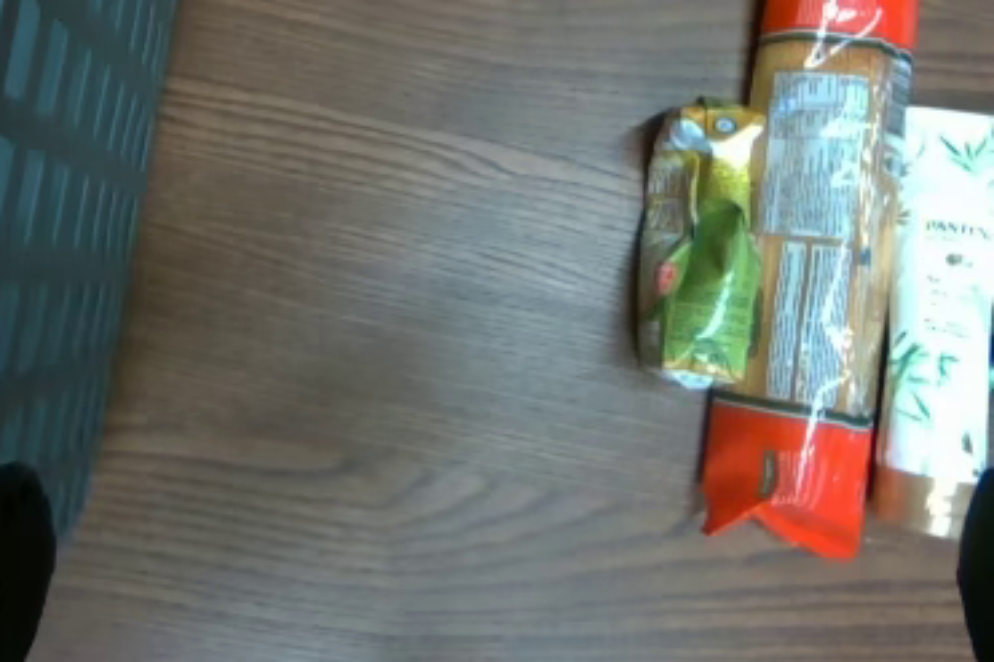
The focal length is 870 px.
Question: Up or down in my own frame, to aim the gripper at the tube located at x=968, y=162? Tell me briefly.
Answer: Go down.

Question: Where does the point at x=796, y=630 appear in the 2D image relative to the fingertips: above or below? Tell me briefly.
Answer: The point at x=796, y=630 appears below the fingertips in the 2D image.

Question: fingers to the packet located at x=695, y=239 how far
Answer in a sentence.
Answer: The gap between the jaw tips and the packet located at x=695, y=239 is about 12 in.

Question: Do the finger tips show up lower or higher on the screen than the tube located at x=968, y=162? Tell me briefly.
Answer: In the photo, the finger tips appear lower than the tube located at x=968, y=162.

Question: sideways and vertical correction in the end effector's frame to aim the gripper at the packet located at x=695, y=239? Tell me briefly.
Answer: You'd move 4 in to the right and 5 in down.

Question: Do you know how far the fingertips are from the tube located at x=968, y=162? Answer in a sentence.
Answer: The tube located at x=968, y=162 lies roughly 17 in from the fingertips.

